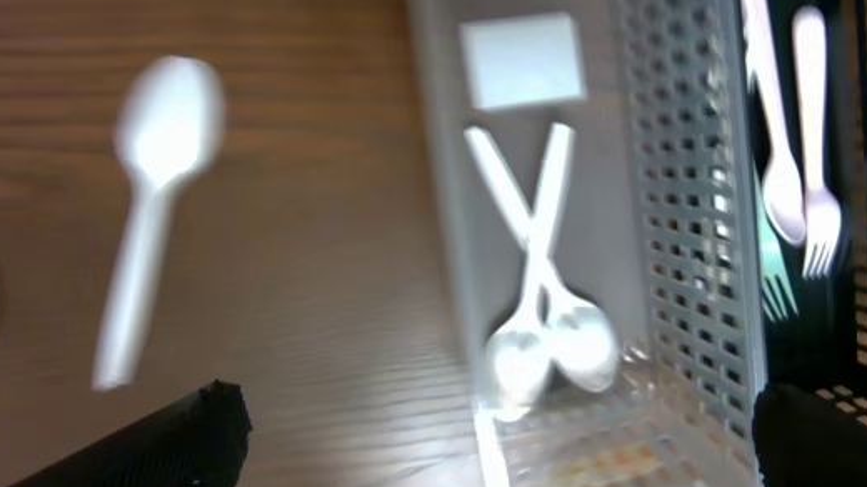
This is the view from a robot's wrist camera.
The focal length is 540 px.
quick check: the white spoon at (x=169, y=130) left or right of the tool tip left
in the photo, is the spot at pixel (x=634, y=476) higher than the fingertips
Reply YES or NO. NO
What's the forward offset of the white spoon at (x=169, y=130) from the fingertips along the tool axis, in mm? approx. 186 mm
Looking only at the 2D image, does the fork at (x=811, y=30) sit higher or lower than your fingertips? higher
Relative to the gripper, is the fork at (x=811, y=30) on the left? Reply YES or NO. NO
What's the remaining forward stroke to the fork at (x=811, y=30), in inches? approx. 10.0 in
